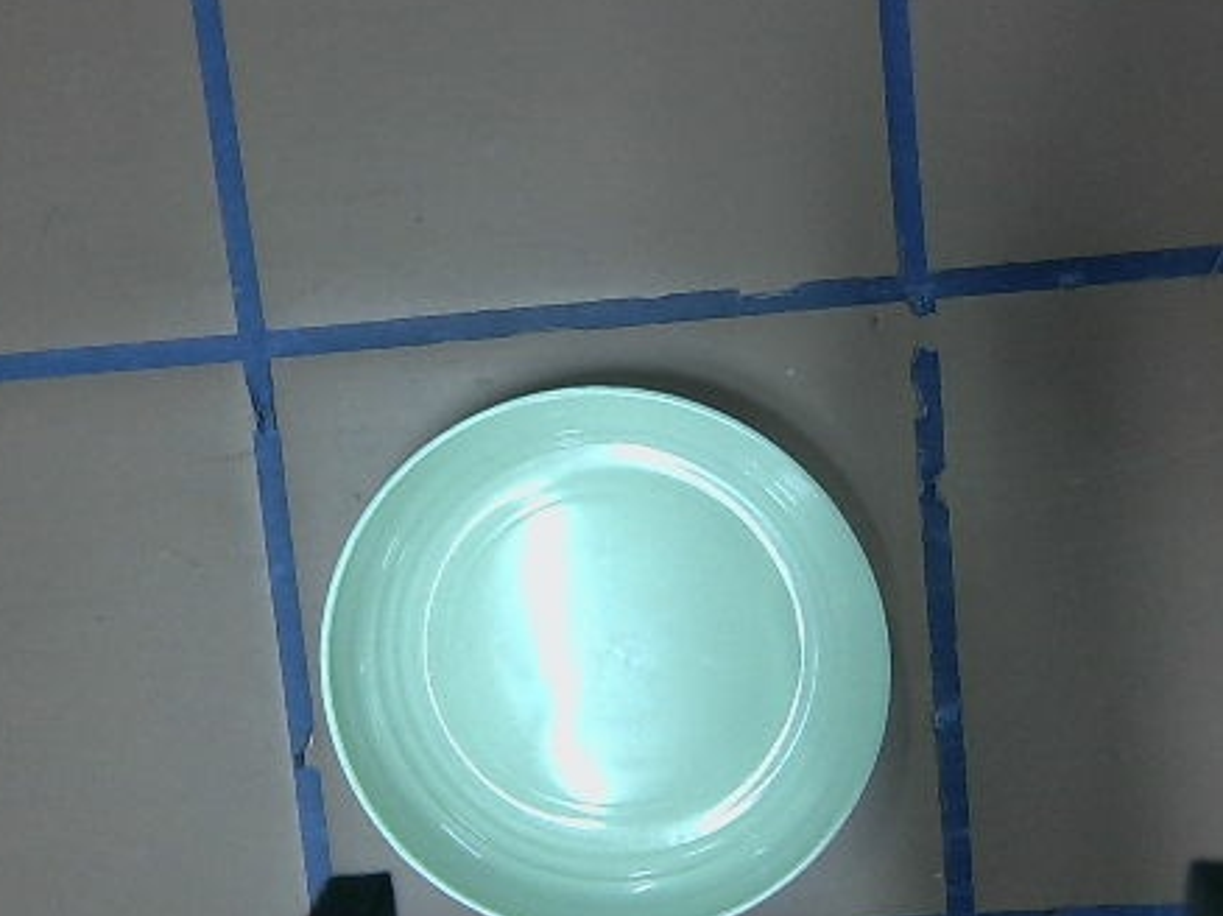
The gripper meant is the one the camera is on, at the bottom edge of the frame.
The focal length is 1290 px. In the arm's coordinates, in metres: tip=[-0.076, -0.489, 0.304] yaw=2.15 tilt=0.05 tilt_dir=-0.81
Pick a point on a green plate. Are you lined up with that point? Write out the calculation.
Green plate: at (607, 660)
Where the gripper would land: (760, 494)
Offset right in the image ~ -0.057 m
Offset up in the image ~ -0.063 m
Image right, in the arm's axes = (cos(yaw), sin(yaw)) = (cos(2.15), sin(2.15)) = (-0.547, 0.837)
Image up, in the arm's axes = (-sin(yaw), cos(yaw)) = (-0.837, -0.547)
Move = offset right * image right + offset up * image up = -0.057 * (-0.547, 0.837) + (-0.063) * (-0.837, -0.547) = (0.084, -0.013) m
Goal = tip + move = (-0.076, -0.489) + (0.084, -0.013) = (0.008, -0.502) m
Distance to move = sqrt(0.084**2 + (-0.013)**2) = 0.085 m
Lined up (within 0.02 m)? 0.085 >= 0.02, so no
